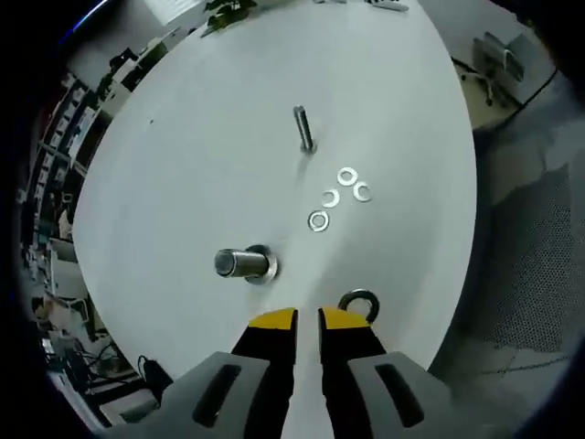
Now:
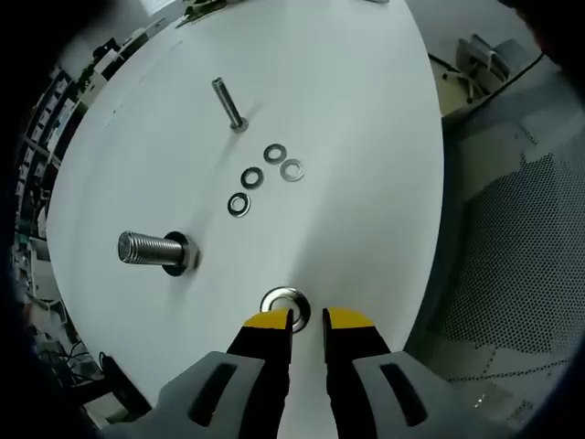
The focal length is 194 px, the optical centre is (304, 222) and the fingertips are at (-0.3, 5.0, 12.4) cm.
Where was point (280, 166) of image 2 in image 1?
[352, 188]
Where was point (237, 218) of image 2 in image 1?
[317, 232]
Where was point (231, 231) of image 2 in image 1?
[312, 245]
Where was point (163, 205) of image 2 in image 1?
[234, 219]
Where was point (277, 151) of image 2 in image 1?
[348, 173]
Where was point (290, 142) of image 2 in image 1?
[358, 165]
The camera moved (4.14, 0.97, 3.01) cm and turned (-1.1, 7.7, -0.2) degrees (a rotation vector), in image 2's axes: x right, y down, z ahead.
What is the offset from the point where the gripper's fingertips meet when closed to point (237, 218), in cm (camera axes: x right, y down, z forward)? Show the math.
In image 1: (317, 232)
Lens distortion: small
With the camera's turn undone = (317, 232) rotated by (1.1, -7.7, 0.2) degrees = (291, 228)
Shift in x = 291 - 237 = 54 px
Pixels from centre = 291 - 304 = -13 px
Depth = (focal length · move right - pixels from centre · move ahead) / shift = (194 · 4.14 - (-13) · 3.01) / 54 = (803.16 - (-39.13)) / 54 = 842.29 / 54 = 15.6 cm
Right of the camera ≈ -5.7 cm
Down from the camera ≈ -0.4 cm
Offset = (right, down, depth) - fingertips = (-5.7, -0.4, 15.6) - (-0.3, 5.0, 12.4) = (-5.4, -5.4, 3.2) cm
Between the fingers? no
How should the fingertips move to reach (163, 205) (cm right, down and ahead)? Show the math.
In image 1: (234, 219)
Lens distortion: too large to triangulate
Depth ≈ 15.4 cm
Right of the camera ≈ -14.0 cm
Down from the camera ≈ -1.8 cm
Offset = (right, down, depth) - fingertips = (-14.0, -1.8, 15.4) - (-0.3, 5.0, 12.4) = (-13.7, -6.8, 3.0) cm
Between the fingers? no
